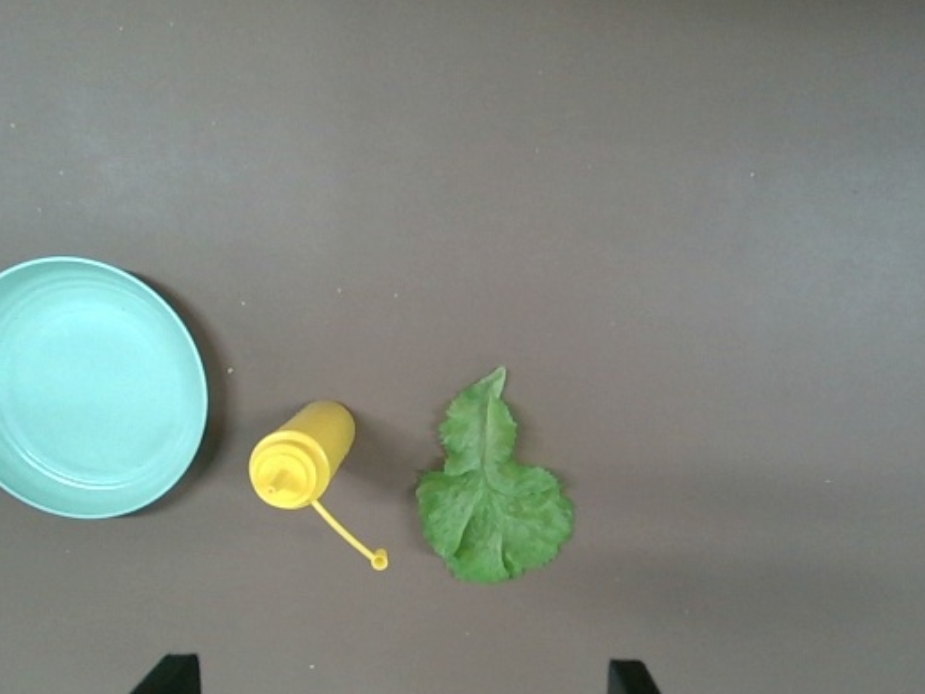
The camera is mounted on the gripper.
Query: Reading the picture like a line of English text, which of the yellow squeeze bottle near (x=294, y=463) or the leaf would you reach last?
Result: The leaf
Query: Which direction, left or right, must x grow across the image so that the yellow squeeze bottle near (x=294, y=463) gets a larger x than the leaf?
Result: Left
